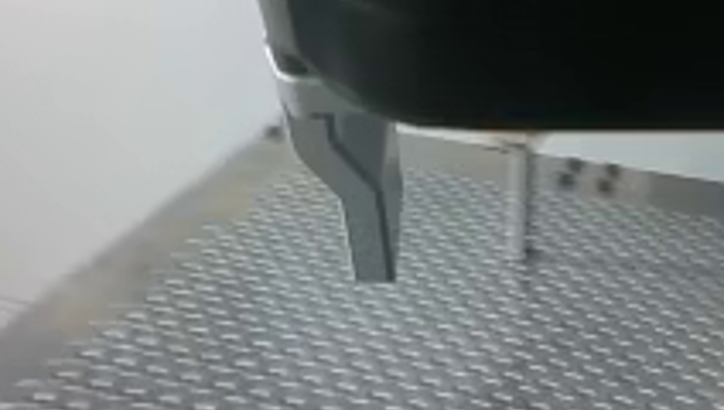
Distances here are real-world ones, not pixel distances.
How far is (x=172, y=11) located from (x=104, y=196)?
13.58 inches

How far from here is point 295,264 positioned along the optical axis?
0.67 meters

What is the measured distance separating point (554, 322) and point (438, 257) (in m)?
0.10

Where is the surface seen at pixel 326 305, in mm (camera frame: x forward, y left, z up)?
(623, 21, -60)

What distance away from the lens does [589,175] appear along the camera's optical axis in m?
0.77

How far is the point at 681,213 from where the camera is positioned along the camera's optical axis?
711 mm

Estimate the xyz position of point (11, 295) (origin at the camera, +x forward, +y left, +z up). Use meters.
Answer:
(1.807, 0.572, -0.150)

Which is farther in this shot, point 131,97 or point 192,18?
point 131,97

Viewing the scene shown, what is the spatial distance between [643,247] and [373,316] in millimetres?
192

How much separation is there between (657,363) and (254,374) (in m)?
0.22

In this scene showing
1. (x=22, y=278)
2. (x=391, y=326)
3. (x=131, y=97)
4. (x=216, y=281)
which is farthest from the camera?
(x=22, y=278)

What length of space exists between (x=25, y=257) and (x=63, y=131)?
273 millimetres

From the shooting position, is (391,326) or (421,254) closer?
(391,326)

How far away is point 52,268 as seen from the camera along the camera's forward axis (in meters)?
1.74

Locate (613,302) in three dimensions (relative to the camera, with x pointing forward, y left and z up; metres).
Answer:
(0.613, -0.151, -0.059)

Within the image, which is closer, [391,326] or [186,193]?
[391,326]

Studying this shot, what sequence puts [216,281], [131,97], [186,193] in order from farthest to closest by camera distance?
1. [131,97]
2. [186,193]
3. [216,281]

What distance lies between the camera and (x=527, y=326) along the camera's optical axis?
0.59 m

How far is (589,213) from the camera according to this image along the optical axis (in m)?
0.71

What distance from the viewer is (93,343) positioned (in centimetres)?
59.7

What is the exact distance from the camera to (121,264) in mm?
674

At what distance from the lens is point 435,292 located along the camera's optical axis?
2.072 feet

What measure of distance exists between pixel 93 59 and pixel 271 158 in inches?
30.59
